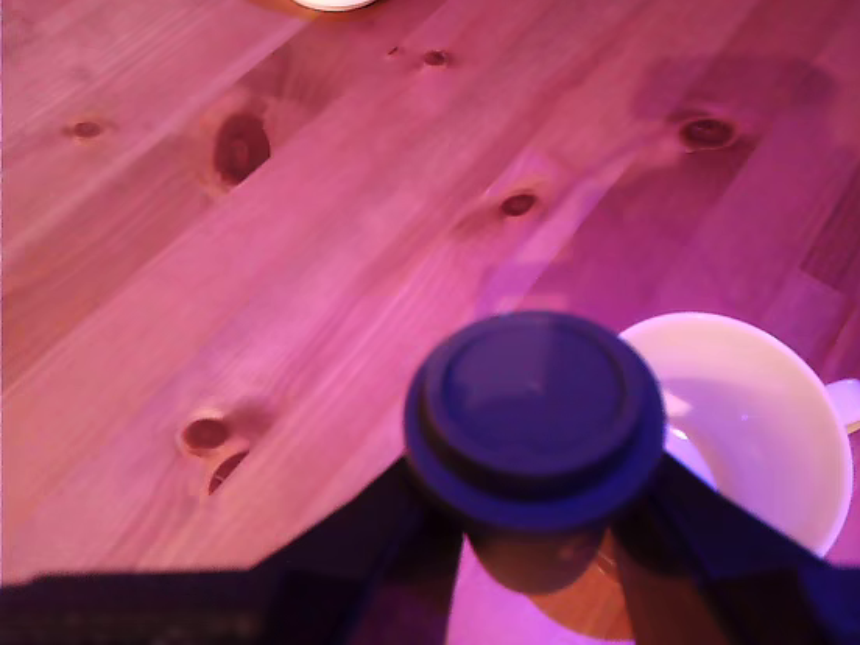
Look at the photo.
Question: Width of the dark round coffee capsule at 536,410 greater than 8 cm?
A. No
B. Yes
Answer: A

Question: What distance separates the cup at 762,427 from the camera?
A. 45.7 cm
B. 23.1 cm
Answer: B

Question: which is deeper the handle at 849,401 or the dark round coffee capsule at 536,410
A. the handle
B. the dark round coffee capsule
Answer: A

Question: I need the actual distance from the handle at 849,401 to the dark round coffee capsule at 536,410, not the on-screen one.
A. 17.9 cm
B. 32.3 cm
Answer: A

